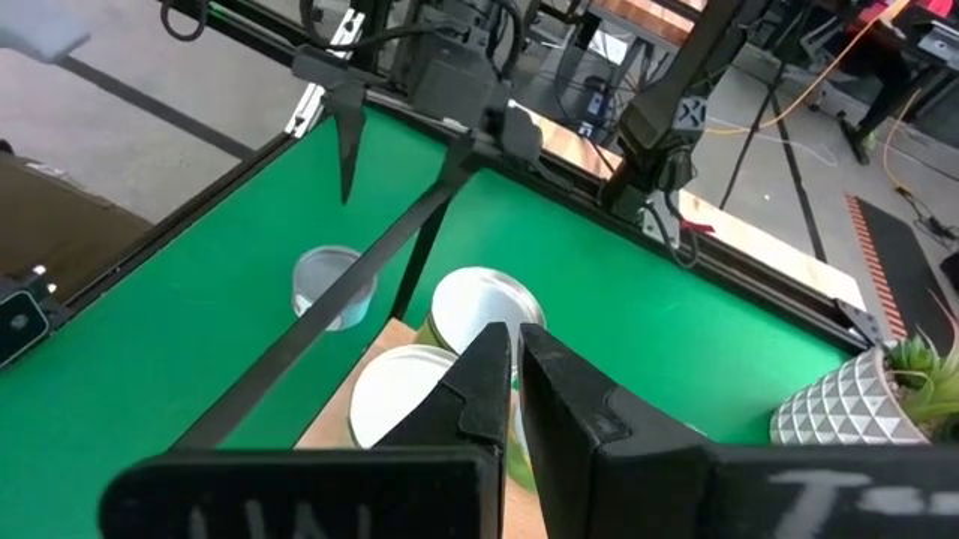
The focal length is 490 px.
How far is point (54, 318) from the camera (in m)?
0.321
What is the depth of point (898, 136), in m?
4.116
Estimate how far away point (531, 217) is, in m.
0.567
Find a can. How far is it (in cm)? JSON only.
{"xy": [405, 372], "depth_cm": 23.3}
